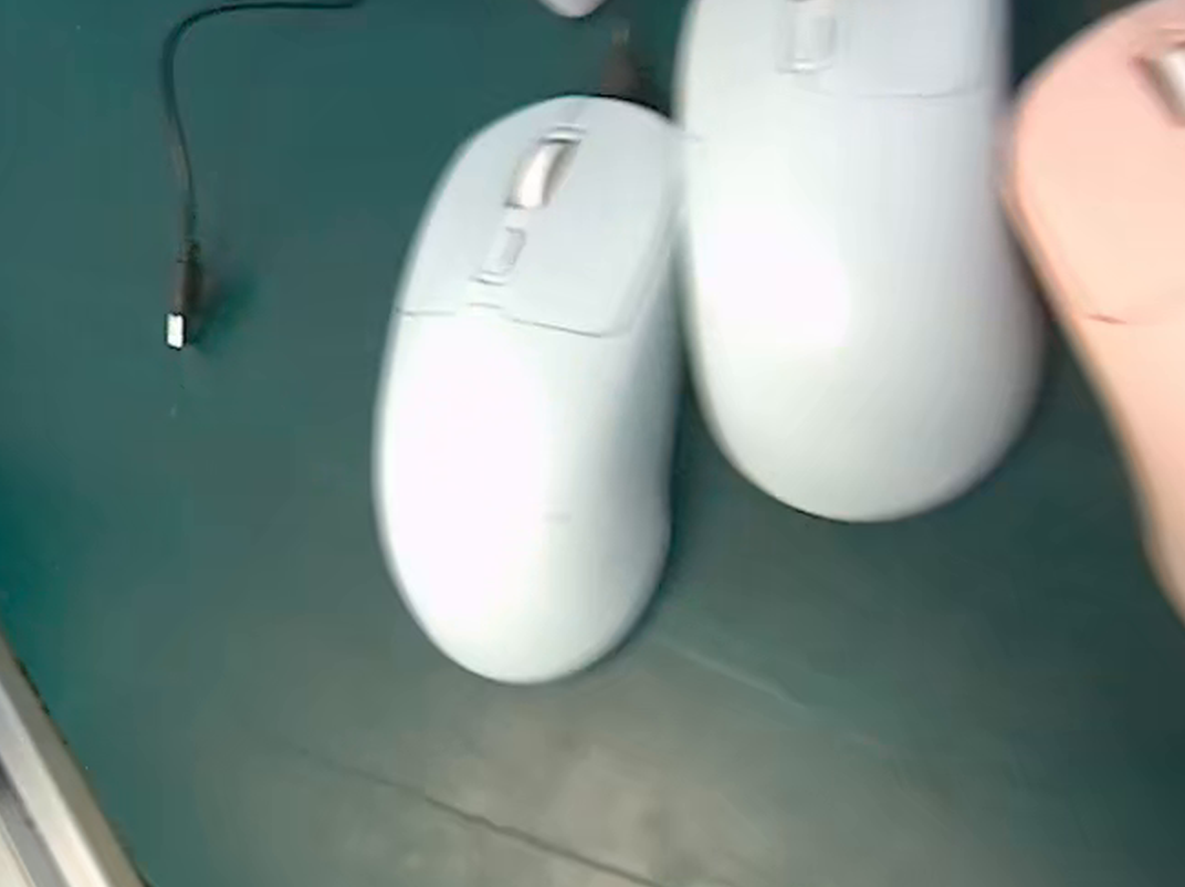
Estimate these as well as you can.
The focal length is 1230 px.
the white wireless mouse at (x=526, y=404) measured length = 11.1 centimetres
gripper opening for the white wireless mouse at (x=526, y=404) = 5.7 centimetres
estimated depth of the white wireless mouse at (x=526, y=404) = 22.8 centimetres
